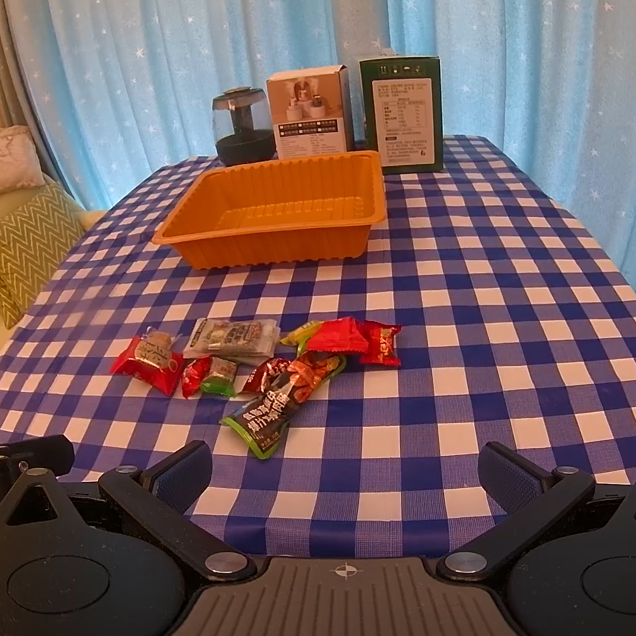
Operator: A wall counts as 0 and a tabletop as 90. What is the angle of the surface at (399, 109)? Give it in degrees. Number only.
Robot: 1
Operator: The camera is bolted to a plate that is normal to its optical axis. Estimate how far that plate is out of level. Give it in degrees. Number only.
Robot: 50
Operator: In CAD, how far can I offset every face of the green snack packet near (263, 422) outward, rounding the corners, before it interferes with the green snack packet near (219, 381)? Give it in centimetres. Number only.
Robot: 3.5
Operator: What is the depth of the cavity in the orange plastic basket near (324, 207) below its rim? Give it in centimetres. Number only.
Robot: 6.5
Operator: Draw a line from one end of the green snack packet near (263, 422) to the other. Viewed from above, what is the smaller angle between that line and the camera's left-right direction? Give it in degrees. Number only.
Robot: 46
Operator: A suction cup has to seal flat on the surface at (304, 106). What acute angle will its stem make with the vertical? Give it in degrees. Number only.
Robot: 88
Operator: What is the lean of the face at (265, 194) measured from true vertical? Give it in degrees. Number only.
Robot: 11
